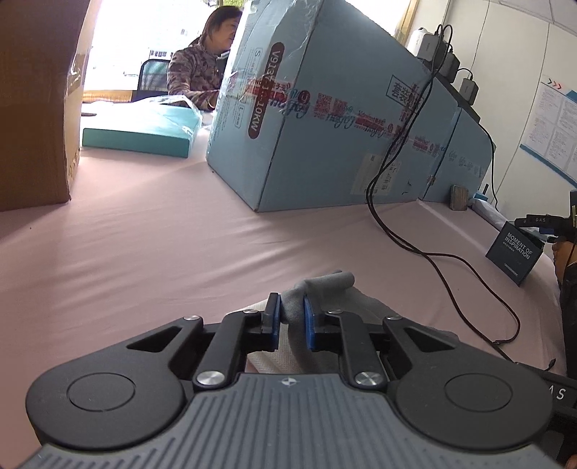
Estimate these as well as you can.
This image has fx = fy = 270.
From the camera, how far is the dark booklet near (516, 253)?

42.8cm from the camera.

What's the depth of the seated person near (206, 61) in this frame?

The camera is 95.8cm from the seated person near (206, 61).

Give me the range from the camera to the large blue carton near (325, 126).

It's roughly 31.4cm from the lens.

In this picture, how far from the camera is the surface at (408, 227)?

I'd say 46.0cm.

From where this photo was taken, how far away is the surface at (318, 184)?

Maybe 37.0cm.

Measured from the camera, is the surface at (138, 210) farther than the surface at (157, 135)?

No

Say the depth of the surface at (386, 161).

Estimated at 44.6cm.

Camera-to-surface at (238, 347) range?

That's 7.4cm.

